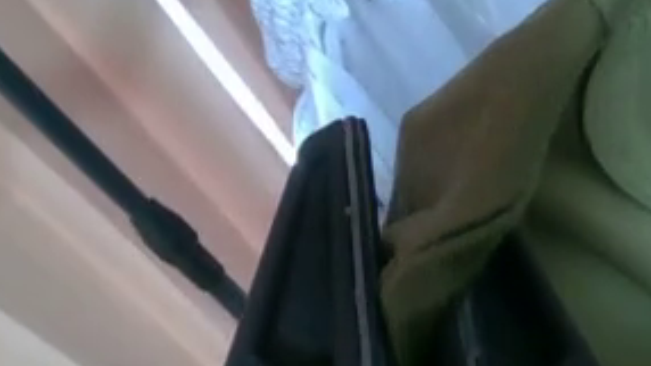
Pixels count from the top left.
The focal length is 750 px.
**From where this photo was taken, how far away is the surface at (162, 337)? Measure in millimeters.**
Roughly 951 millimetres

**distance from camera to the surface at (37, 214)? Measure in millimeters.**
Roughly 781 millimetres

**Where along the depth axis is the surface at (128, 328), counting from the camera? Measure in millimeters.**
Roughly 919 millimetres

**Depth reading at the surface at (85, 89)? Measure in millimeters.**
Roughly 730 millimetres

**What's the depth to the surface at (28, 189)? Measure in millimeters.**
Roughly 762 millimetres

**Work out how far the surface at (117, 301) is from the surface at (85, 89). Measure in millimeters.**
Roughly 283 millimetres

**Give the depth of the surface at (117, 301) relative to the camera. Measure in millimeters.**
Roughly 889 millimetres

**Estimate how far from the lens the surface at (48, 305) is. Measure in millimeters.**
Roughly 853 millimetres

